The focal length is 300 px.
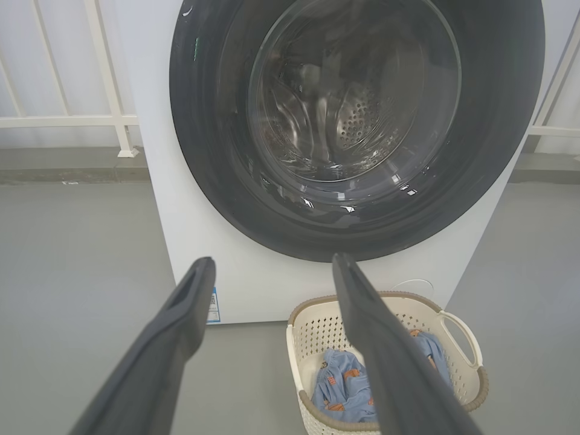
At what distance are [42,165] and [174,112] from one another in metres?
1.092

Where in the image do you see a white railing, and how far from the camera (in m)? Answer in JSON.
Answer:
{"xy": [17, 121], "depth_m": 1.003}

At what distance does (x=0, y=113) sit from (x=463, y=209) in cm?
145.9

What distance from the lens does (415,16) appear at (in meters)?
0.351

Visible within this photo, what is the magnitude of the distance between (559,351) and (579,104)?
4.206 feet

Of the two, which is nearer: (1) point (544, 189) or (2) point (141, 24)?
(2) point (141, 24)

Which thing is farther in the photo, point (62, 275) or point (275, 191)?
point (62, 275)

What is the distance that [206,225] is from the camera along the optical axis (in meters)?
0.472

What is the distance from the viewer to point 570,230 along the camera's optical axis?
102.9cm

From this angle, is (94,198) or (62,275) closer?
(62,275)

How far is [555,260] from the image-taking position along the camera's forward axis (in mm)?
879

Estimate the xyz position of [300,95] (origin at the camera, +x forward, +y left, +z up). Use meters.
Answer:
(0.433, -0.016, 0.178)

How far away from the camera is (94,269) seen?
75.8 centimetres

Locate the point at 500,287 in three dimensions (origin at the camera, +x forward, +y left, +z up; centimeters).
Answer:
(77.9, -54.8, -18.2)

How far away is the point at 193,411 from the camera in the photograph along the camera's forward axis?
1.612 ft

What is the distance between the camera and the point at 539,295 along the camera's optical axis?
755 mm

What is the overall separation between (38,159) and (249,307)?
1129mm

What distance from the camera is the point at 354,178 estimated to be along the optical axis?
1.654 ft
